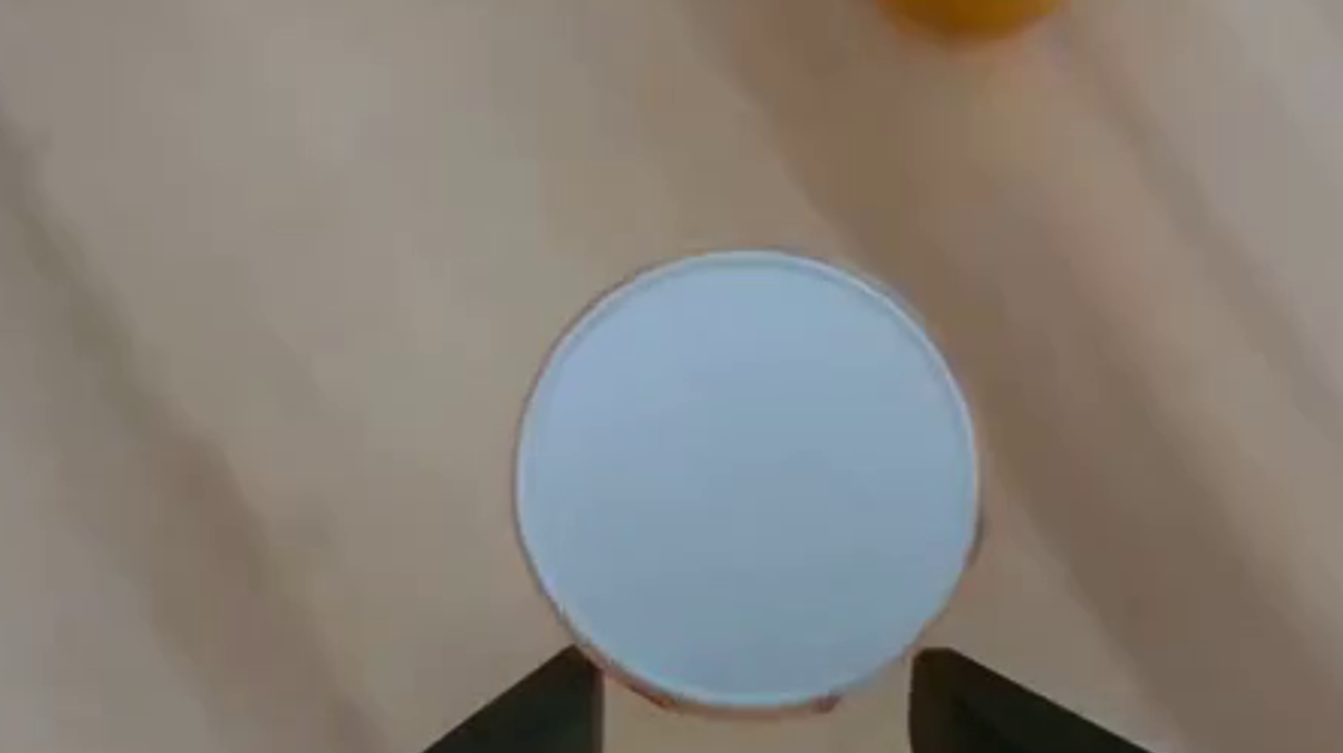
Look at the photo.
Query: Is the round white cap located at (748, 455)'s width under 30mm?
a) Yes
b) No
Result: b
